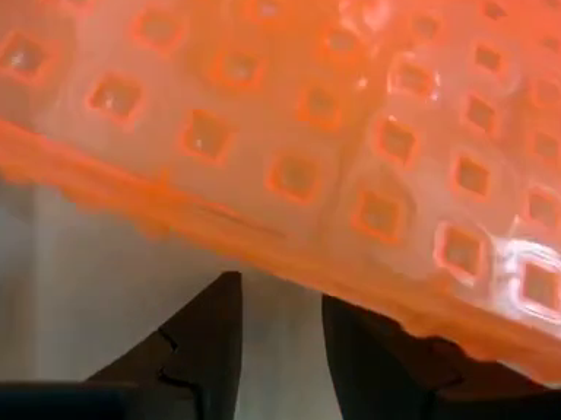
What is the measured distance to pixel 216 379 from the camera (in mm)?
67

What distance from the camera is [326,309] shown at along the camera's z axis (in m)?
0.101

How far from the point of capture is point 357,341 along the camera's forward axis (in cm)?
8.3

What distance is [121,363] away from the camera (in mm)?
63

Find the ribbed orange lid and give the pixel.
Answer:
(358, 120)

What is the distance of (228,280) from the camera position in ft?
0.317

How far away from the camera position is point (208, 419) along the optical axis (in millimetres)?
61

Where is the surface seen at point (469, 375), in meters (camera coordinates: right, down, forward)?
(0.024, 0.022, 0.063)

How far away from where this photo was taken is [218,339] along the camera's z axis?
7.2 centimetres

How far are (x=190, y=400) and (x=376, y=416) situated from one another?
3.7 cm

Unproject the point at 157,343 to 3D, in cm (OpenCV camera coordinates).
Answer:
(-1.9, 2.0, 6.9)

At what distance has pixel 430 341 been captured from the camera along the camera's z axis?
0.073m

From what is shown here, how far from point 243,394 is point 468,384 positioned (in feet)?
0.184
